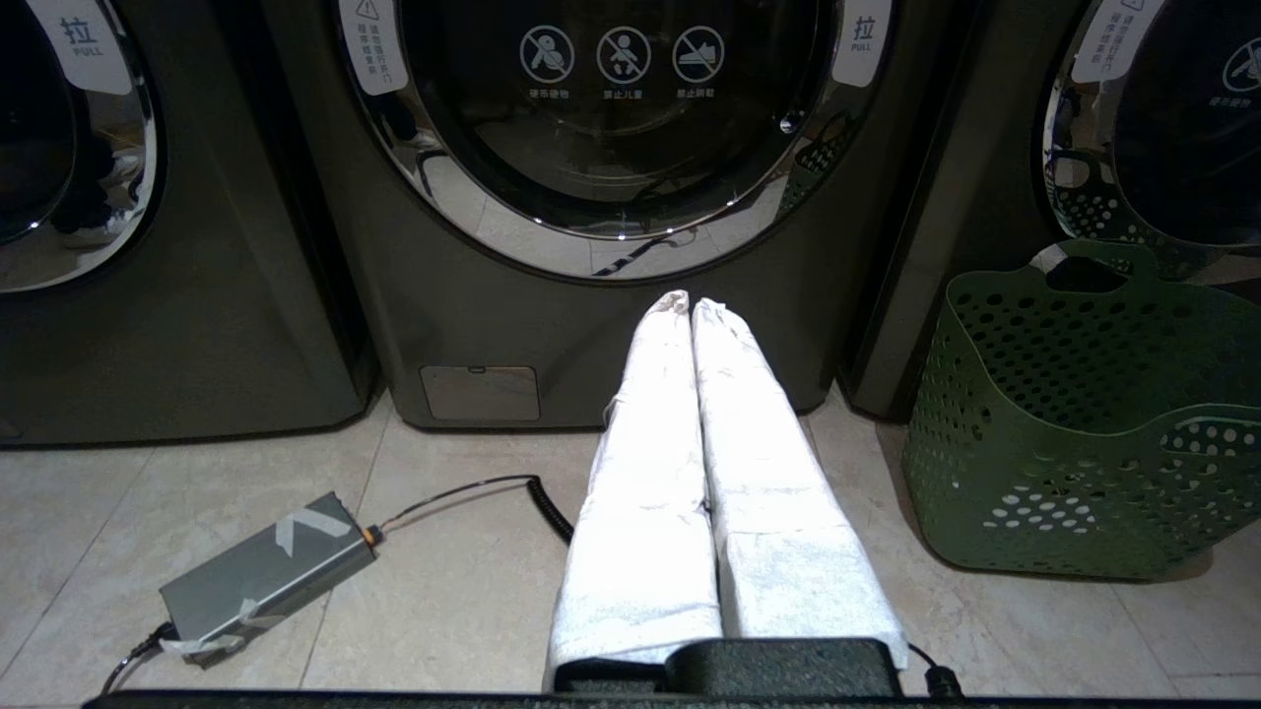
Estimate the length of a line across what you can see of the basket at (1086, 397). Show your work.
True span ≈ 40.7 cm
Endpoints: (1077, 574), (1095, 242)
Apparent span = √((1095 - 1077)² + (574 - 242)²) = 332 px
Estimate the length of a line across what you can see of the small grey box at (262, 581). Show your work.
True span ≈ 10.7 cm
Endpoints: (240, 542), (283, 618)
Apparent span = √((283 - 240)² + (618 - 542)²) = 87 px
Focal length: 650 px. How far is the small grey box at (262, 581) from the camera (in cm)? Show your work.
Distance from the camera = focal length × true span / apparent span = 650 × 10.7 / 87 = 79.9 cm
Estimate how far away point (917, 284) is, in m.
0.848
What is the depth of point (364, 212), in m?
0.726
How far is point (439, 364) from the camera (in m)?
0.882
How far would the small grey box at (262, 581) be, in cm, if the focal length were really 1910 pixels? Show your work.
Distance from the camera = focal length × true span / apparent span = 1910 × 10.7 / 87 = 234.9 cm
